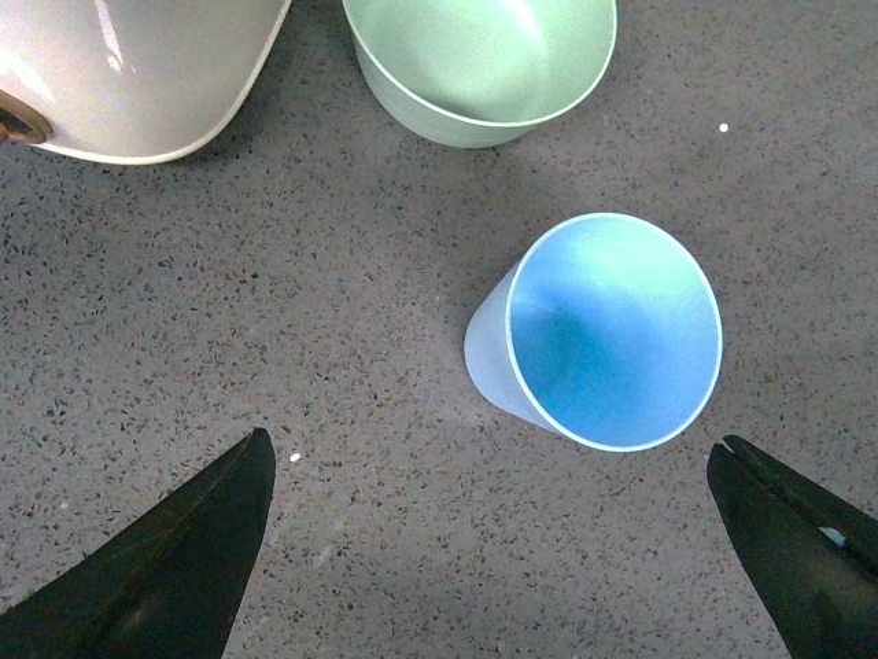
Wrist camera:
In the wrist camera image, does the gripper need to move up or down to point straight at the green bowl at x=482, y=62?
Up.
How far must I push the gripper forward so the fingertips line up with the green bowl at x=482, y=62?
8.7 inches.
